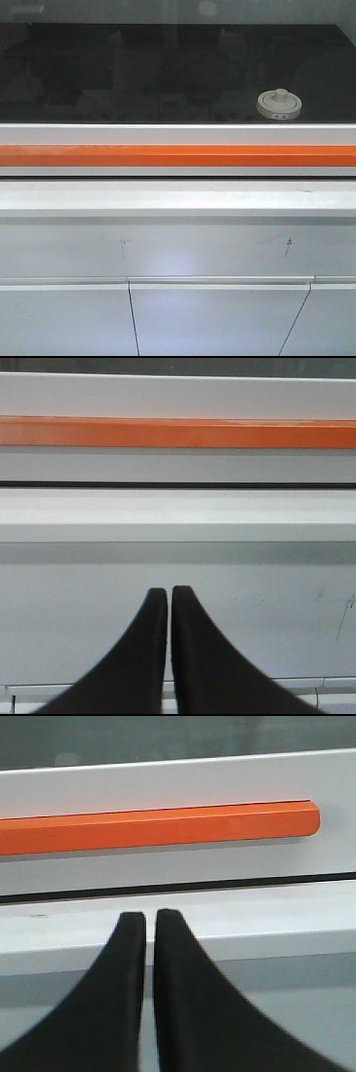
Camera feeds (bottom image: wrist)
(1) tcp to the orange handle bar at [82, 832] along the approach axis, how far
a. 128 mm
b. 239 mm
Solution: b
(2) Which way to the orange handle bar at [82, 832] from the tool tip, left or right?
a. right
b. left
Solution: b
